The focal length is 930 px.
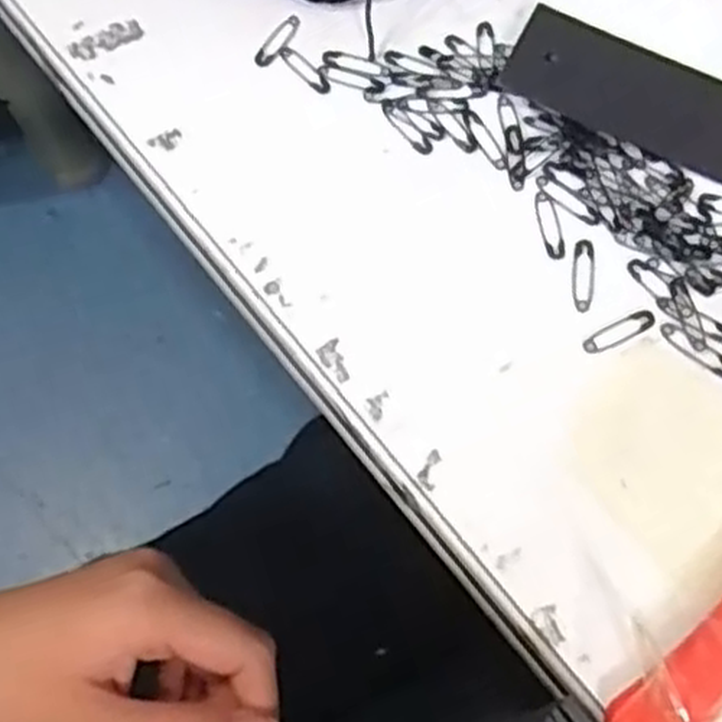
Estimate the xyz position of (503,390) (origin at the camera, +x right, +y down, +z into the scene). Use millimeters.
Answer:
(32, 6, 216)

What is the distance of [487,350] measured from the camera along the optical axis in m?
0.218

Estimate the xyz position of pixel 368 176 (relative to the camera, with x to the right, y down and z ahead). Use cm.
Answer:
(0.2, -4.7, 23.4)

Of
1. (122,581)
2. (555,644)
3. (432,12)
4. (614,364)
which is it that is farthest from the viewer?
(122,581)

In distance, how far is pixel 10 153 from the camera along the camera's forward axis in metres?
1.049

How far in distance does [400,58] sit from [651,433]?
0.117 meters

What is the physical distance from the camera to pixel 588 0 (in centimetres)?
25.7

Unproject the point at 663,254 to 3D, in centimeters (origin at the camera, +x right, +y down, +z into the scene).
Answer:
(7.4, -2.7, 22.8)

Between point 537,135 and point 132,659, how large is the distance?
0.198 m

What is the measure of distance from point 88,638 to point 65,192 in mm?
817

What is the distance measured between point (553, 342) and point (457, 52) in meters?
0.086

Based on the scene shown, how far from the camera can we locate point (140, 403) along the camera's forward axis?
99.6 centimetres

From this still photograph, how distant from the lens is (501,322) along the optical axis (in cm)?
22.1

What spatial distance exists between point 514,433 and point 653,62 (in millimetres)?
112

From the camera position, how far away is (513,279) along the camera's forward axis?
22.5 cm

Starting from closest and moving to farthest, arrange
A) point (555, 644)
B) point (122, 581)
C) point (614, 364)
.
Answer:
point (555, 644), point (614, 364), point (122, 581)

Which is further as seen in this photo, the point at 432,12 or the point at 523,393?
the point at 432,12

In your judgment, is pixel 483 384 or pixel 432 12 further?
pixel 432 12

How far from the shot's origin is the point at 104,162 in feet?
3.236

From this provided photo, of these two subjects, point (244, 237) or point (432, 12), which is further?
point (432, 12)

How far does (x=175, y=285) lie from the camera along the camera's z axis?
0.984 meters

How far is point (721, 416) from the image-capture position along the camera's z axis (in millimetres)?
215
